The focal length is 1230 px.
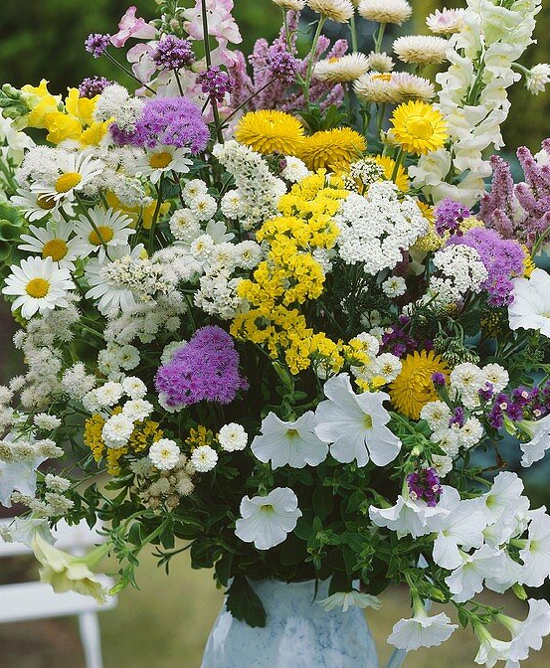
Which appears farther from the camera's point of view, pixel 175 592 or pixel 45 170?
pixel 175 592

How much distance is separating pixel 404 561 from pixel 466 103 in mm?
522

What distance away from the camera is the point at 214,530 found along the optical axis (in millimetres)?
1410

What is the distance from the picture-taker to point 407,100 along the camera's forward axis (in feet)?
4.54

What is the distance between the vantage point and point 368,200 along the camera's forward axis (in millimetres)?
1269

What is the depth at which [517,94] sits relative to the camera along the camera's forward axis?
5556 millimetres

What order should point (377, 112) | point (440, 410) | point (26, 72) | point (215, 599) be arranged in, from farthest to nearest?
point (26, 72)
point (215, 599)
point (377, 112)
point (440, 410)

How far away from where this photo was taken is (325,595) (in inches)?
57.7

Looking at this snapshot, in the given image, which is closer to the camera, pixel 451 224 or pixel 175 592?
pixel 451 224

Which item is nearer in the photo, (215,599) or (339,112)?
(339,112)

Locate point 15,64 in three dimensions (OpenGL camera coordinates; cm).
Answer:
(-142, 148, -679)

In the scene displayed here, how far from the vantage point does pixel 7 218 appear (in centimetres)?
137

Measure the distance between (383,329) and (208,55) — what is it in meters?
0.36

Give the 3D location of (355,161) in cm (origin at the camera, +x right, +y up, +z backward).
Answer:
(9, 19, -137)

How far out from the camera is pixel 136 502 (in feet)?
4.54

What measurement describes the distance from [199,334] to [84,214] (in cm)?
20

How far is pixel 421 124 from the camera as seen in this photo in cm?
133

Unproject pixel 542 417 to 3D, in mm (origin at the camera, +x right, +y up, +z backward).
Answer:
(299, -94, -1369)

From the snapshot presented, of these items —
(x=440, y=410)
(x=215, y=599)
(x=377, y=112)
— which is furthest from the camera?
(x=215, y=599)

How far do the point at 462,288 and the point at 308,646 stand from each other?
19.2 inches

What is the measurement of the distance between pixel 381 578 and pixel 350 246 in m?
0.43

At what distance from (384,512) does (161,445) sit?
24cm

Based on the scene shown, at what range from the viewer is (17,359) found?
4472mm
